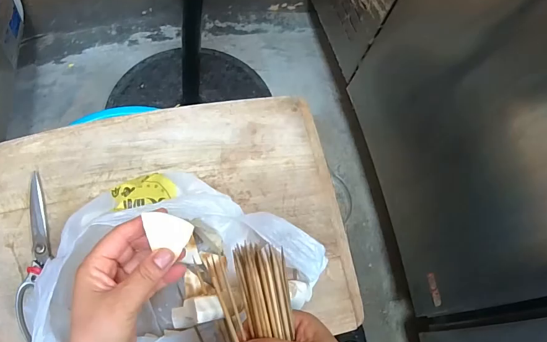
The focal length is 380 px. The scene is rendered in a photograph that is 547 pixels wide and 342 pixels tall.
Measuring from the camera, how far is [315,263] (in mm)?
411

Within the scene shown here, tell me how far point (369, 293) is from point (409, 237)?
196 millimetres

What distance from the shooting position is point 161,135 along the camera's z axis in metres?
0.49

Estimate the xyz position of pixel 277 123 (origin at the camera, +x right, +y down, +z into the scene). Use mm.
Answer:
(6, -67, 535)

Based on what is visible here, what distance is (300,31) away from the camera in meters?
1.15

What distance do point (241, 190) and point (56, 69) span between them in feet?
2.58

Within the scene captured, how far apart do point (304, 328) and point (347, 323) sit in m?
0.18

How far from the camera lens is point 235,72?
38.36 inches

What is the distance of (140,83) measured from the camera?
2.969 ft

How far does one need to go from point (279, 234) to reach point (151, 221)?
0.541 ft

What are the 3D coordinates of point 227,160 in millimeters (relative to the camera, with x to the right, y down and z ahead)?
(-60, -14, 497)

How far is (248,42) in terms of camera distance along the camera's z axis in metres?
1.09

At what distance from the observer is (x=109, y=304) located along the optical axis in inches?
9.39

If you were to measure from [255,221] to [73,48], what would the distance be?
87.0 cm

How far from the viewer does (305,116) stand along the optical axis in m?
0.55

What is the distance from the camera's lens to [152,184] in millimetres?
390

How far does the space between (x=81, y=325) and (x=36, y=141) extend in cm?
33.0

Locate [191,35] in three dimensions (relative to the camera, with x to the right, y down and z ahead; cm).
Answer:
(-14.5, -25.3, 65.8)
